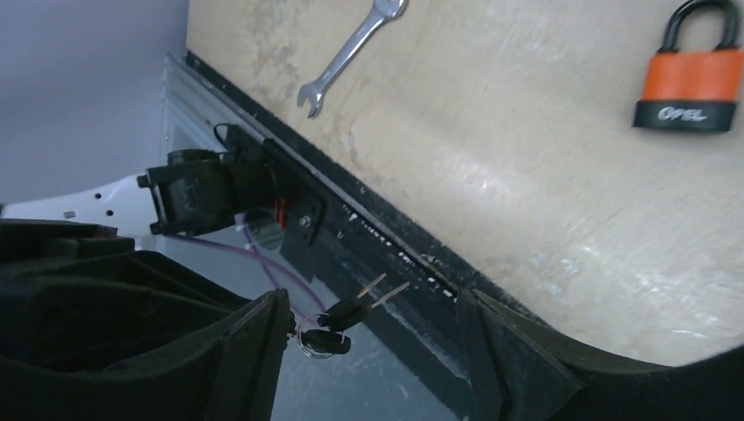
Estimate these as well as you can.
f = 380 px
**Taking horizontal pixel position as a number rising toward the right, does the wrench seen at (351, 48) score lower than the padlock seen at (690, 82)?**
yes

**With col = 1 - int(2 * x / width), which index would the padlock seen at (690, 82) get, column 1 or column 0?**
column 0

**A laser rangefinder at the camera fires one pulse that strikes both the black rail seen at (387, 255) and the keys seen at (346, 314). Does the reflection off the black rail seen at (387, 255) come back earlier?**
no

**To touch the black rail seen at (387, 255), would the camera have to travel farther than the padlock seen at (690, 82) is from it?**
yes

